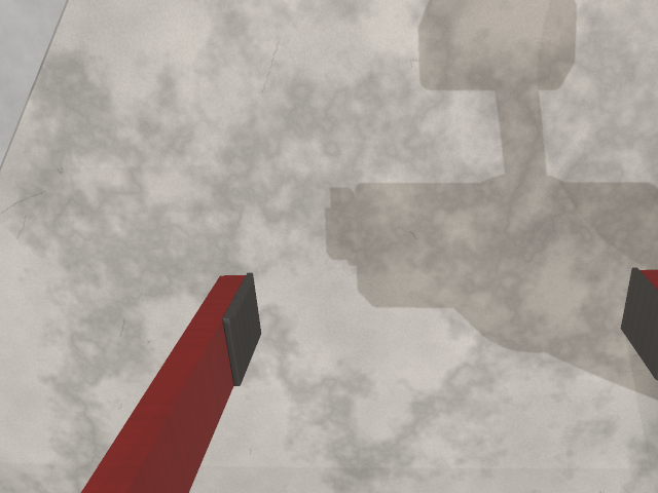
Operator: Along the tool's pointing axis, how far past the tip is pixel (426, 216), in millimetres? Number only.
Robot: 97
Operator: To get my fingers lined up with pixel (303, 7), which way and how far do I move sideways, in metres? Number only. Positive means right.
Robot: -0.046
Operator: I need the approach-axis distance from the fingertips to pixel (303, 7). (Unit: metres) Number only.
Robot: 0.111
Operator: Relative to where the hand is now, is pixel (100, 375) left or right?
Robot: left
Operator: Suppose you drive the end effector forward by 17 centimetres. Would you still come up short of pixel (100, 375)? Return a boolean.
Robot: False
